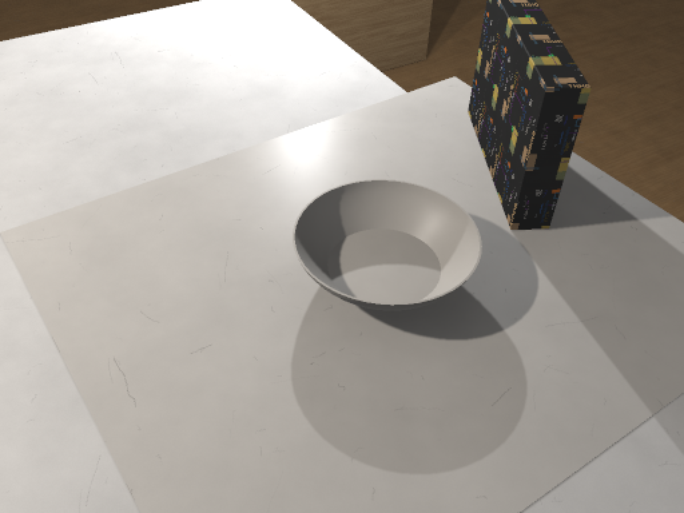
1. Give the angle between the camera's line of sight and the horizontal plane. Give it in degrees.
43°.
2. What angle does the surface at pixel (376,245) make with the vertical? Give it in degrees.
90°.
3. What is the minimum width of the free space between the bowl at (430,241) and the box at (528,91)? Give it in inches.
2.1 in.
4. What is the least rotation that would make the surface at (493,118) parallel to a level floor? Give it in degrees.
90°.
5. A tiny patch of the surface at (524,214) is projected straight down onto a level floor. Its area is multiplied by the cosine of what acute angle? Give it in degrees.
90°.
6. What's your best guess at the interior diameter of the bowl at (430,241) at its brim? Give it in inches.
5.5 in.
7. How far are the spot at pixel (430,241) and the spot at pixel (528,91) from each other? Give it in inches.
5.4 in.
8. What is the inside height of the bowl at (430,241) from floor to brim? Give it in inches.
1.2 in.
